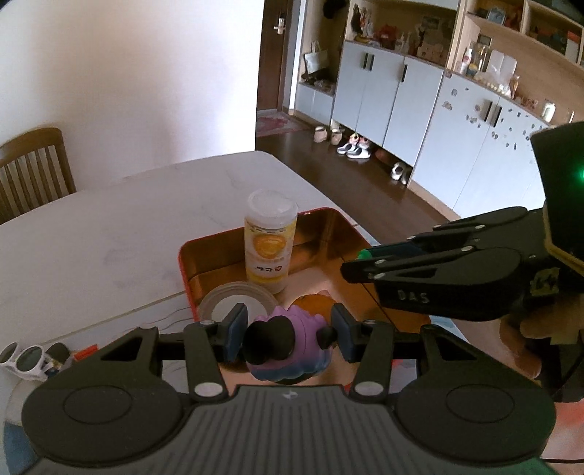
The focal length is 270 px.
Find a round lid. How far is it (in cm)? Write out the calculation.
Position in the image: (270, 210)
Opposite edges: (248, 208), (297, 209)
Size in pixels = √((297 - 248)² + (209 - 208)²) = 49 px
True size ≈ 4.1 cm
Distance = focal length × true size / size in pixels = 270 × 4.1 / 49 = 22.6 cm
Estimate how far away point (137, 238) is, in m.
0.34
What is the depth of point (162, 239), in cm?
34.0
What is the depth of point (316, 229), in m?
0.34
